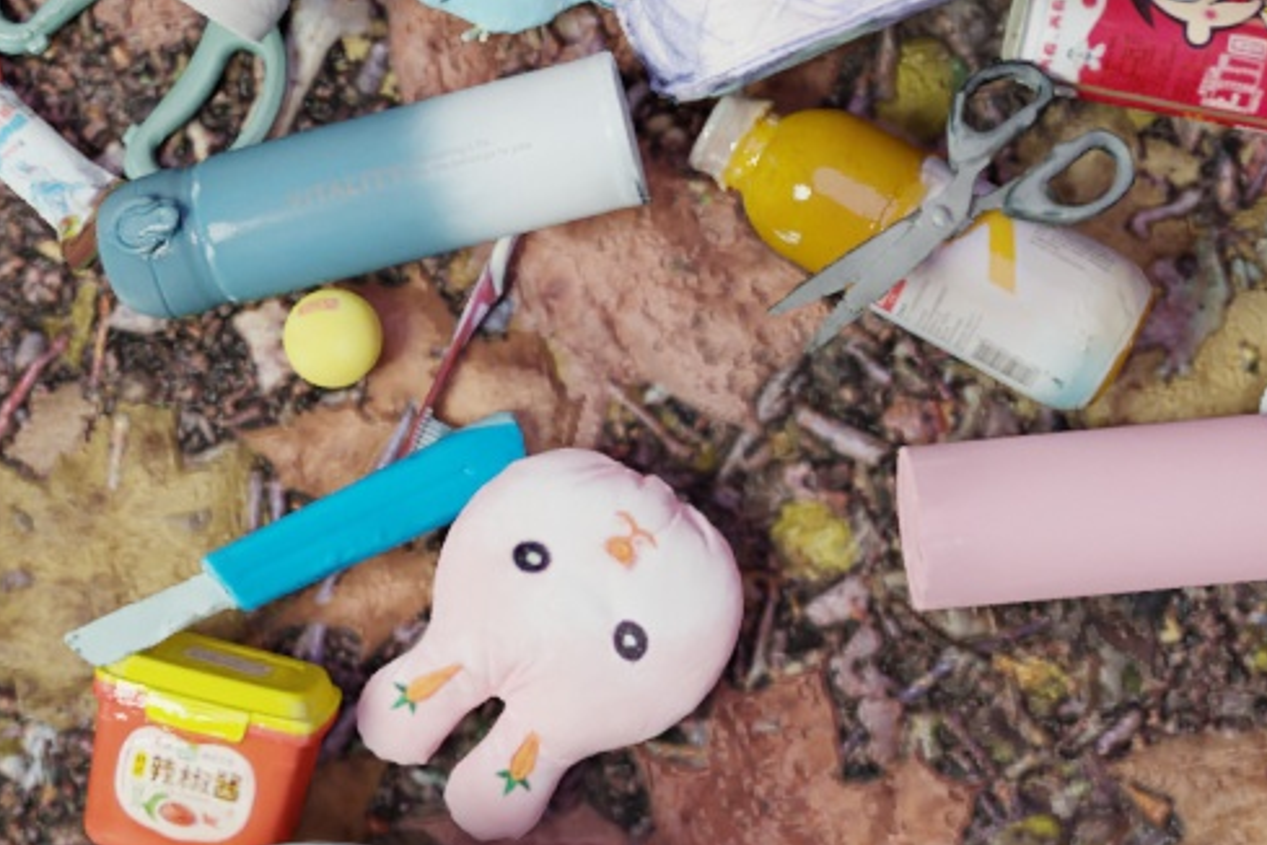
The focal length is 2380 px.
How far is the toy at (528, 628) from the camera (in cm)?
94.7
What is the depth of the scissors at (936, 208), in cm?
91.2
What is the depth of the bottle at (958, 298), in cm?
95.7
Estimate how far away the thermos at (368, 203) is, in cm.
96.1
